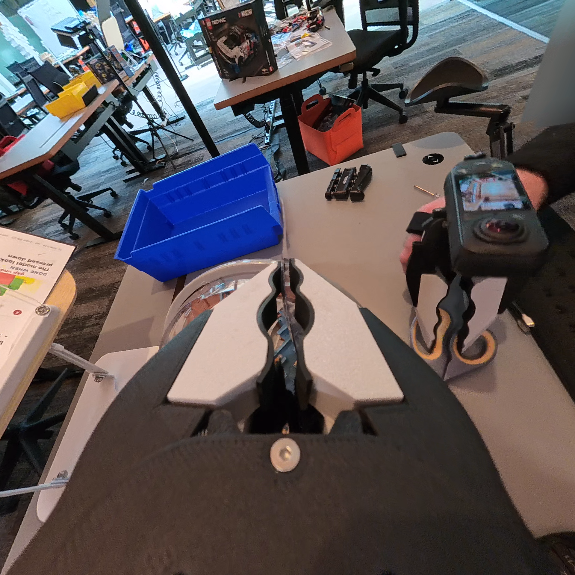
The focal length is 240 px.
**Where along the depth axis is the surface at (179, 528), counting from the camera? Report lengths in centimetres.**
Approximately 4.0 centimetres.

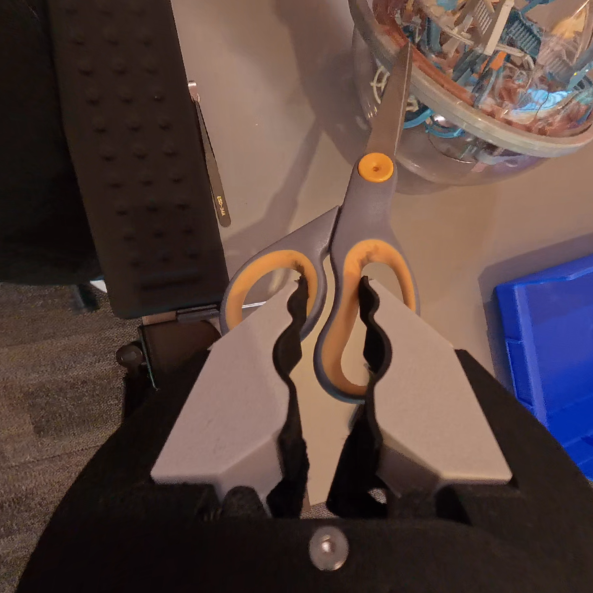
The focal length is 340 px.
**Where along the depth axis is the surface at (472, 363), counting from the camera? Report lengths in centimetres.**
Approximately 8.3 centimetres.

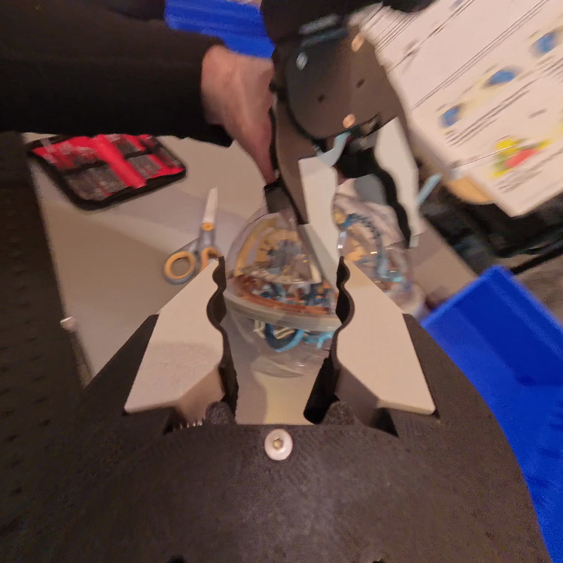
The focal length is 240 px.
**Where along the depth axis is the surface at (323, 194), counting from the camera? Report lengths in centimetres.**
Approximately 16.1 centimetres.

